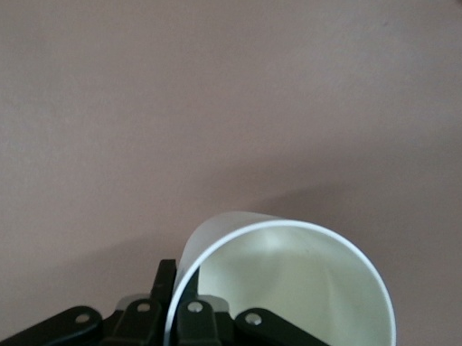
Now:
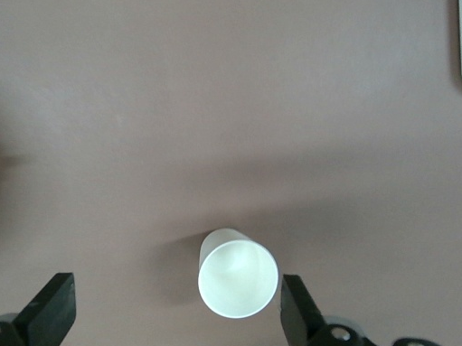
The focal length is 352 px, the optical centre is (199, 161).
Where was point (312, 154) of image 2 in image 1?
[262, 125]
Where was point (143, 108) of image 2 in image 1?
[19, 93]
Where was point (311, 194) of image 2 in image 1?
[270, 182]
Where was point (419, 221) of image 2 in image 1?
[433, 202]
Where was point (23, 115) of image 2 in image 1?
out of view
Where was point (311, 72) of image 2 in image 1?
[245, 14]
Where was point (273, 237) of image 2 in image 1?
hidden
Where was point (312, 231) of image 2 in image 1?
hidden
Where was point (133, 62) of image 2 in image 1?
out of view
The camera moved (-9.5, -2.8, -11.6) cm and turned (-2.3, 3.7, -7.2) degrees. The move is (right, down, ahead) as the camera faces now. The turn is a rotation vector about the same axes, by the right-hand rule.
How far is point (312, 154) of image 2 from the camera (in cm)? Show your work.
Match in image 1: (262, 125)
Lens distortion: small
Corrected for the turn = (262, 125) rotated by (2.3, -3.7, 7.2) degrees = (244, 118)
Parallax in x = 244 - 312 = -68 px
Pixels from centre = 244 - 199 = 45 px
Depth = (focal length × move right - pixels from centre × move ahead) / parallax = (352 × (-9.5) - 45 × (-11.6)) / (-68) = (-3344 - (-522)) / (-68) = -2822 / (-68) = 41.5 cm
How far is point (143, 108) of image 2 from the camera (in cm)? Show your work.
Match in image 1: (19, 93)
Lens distortion: small
Corrected for the turn = (19, 93) rotated by (2.3, -3.7, 7.2) degrees = (-1, 51)
Parallax in x = -1 - 143 = -144 px
Pixels from centre = -1 - 199 = -200 px
Depth = (focal length × move right - pixels from centre × move ahead) / parallax = (352 × (-9.5) - (-200) × (-11.6)) / (-144) = (-3344 - 2320) / (-144) = -5664 / (-144) = 39.3 cm
